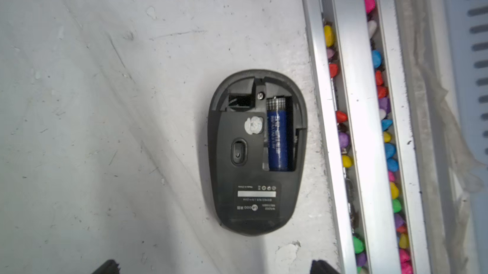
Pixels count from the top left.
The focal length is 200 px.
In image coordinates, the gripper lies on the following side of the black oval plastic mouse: left.
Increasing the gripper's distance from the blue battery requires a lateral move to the left.
